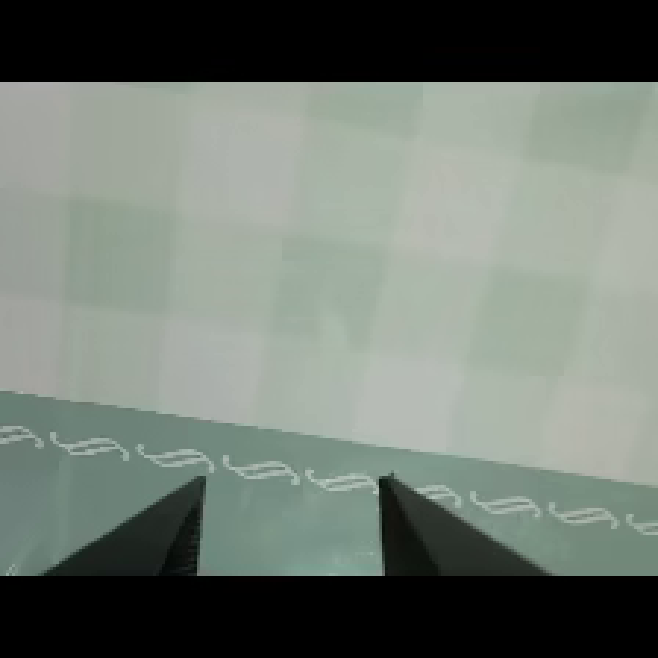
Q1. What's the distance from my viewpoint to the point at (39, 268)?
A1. I'd estimate 26.1 centimeters.

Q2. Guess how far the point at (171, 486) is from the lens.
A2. Around 28.9 centimeters.

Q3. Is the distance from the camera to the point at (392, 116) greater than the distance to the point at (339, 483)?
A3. nope

